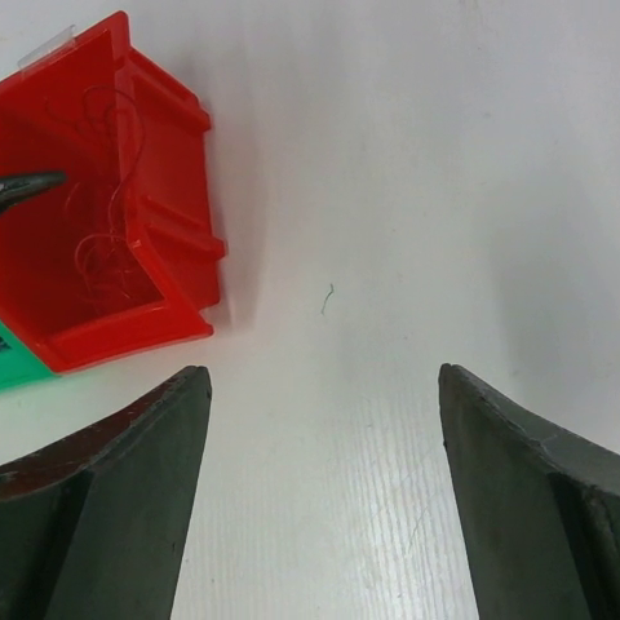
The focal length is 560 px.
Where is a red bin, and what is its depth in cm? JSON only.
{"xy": [102, 252], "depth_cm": 36.3}
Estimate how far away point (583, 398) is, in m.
0.24
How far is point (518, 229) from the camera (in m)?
0.27
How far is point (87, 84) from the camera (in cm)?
34.2
